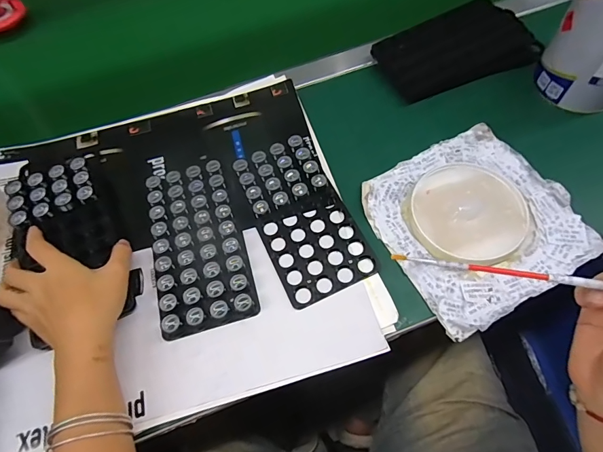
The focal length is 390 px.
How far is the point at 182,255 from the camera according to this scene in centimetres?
40.8

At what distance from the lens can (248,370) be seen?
1.201 feet

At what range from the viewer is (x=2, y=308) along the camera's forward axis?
35.9 cm

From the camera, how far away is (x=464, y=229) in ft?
1.338

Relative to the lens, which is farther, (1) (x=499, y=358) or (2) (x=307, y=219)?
(1) (x=499, y=358)

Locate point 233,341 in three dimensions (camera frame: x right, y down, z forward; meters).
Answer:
(-0.067, 0.114, 0.381)

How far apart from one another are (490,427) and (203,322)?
0.375 meters

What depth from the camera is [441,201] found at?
422 mm

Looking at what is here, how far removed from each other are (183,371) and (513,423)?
41.6 cm

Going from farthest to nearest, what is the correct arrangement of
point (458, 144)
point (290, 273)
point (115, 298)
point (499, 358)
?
point (499, 358) > point (458, 144) > point (290, 273) > point (115, 298)

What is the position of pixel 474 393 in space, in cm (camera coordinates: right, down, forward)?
(22.6, 21.8, 50.4)

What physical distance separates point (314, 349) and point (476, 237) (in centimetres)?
20.3

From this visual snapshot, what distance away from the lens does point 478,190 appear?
430 millimetres

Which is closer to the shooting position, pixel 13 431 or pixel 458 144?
pixel 13 431

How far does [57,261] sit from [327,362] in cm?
27.0

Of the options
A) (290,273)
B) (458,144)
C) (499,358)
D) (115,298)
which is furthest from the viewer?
(499,358)

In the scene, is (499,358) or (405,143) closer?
(405,143)

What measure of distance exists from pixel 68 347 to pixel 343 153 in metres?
0.349

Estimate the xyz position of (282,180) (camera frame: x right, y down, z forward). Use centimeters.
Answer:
(-2.2, -5.3, 44.6)

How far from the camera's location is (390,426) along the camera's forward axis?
0.512 meters

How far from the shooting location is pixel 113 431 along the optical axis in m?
0.310

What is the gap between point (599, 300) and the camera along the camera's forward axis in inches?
11.47

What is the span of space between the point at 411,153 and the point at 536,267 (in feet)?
0.604
